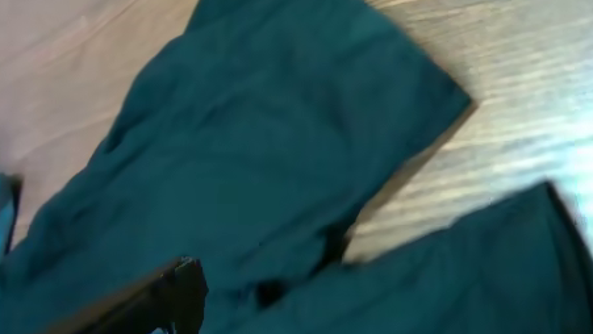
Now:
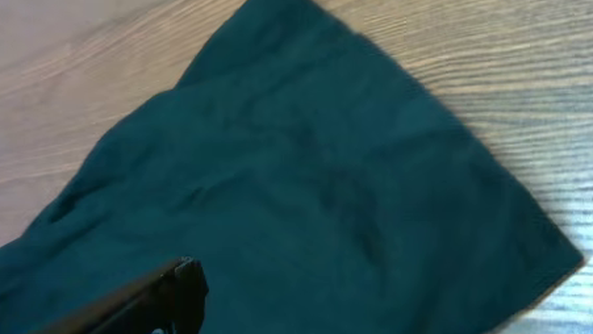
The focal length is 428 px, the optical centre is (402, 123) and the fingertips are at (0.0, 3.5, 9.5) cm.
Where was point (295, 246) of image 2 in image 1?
[287, 133]
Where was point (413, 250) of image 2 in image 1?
[366, 118]
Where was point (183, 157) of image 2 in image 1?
[199, 85]
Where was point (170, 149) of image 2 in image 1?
[189, 81]
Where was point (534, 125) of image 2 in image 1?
[445, 19]
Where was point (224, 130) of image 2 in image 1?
[227, 61]
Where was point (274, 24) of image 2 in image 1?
out of view
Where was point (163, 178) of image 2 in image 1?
[187, 104]
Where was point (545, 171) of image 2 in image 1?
[453, 50]
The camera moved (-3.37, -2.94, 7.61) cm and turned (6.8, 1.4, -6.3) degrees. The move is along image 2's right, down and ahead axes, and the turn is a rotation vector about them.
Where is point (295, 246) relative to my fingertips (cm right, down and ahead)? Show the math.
In image 1: (287, 133)
Lens distortion: small
Without the rotation = (287, 133) rotated by (-6.8, -1.4, 6.3) degrees = (272, 171)
Disparity in y = 171 − 246 = -75 px
Pixels from centre = 171 − 123 = 48 px
Depth = (focal length × move down − pixels from centre × move ahead) / disparity = (428 × (-2.94) − 48 × 7.61) / (-75) = (-1258.32 − 365.28) / (-75) = -1623.6 / (-75) = 21.6 cm
Right of the camera = (x − centre x) × depth / focal length = (295 − 402) × 21.6 / 428 = -5.4 cm
Down from the camera = (y − centre y) × depth / focal length = (246 − 123) × 21.6 / 428 = 6.2 cm
Offset = (right, down, depth) − fingertips = (-5.4, 6.2, 21.6) − (0.0, 3.5, 9.5) = (-5.4, 2.7, 12.1) cm
If I closed now, would that point be between the fingertips? no
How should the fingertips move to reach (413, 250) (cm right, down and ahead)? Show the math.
In image 1: (366, 118)
Lens distortion: small
Without the rotation = (366, 118) rotated by (-6.8, -1.4, 6.3) degrees = (353, 164)
Disparity in y = 164 − 250 = -86 px
Pixels from centre = 164 − 123 = 41 px
Depth = (focal length × move down − pixels from centre × move ahead) / disparity = (428 × (-2.94) − 41 × 7.61) / (-86) = (-1258.32 − 312.01) / (-86) = -1570.33 / (-86) = 18.3 cm
Right of the camera = (x − centre x) × depth / focal length = (413 − 402) × 18.3 / 428 = 0.5 cm
Down from the camera = (y − centre y) × depth / focal length = (250 − 123) × 18.3 / 428 = 5.4 cm
Offset = (right, down, depth) − fingertips = (0.5, 5.4, 18.3) − (0.0, 3.5, 9.5) = (0.5, 1.9, 8.8) cm
If I closed now, would that point be between the fingertips? no
